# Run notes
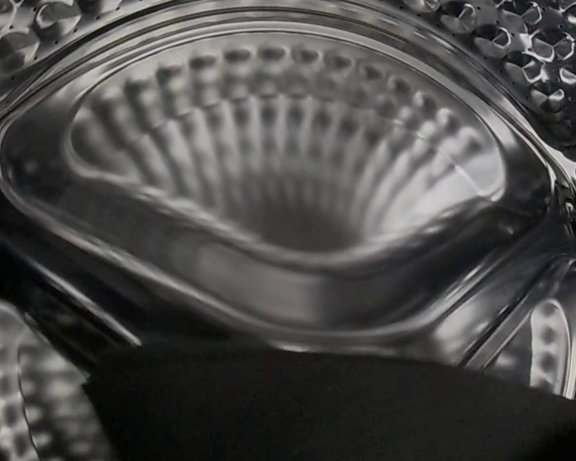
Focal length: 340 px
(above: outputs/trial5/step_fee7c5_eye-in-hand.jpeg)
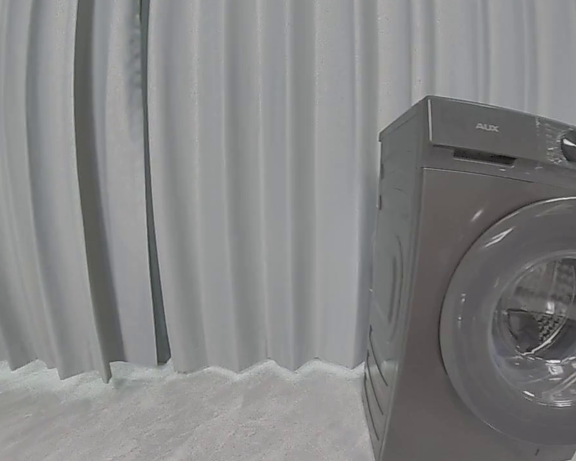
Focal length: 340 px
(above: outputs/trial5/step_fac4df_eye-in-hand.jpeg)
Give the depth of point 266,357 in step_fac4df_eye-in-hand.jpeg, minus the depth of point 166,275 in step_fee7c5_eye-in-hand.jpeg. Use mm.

1088 mm

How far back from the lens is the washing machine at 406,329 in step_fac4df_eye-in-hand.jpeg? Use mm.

600 mm

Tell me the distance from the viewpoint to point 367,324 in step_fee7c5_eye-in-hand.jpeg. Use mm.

150 mm

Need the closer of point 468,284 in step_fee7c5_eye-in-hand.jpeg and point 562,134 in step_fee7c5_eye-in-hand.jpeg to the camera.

point 468,284 in step_fee7c5_eye-in-hand.jpeg

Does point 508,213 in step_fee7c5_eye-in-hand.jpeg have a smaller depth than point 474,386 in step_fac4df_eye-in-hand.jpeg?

yep

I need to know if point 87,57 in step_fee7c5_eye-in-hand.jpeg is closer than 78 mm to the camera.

nope

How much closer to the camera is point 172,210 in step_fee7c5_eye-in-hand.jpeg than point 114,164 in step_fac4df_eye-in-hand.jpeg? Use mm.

888 mm

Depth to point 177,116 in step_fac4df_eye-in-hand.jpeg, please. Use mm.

1083 mm

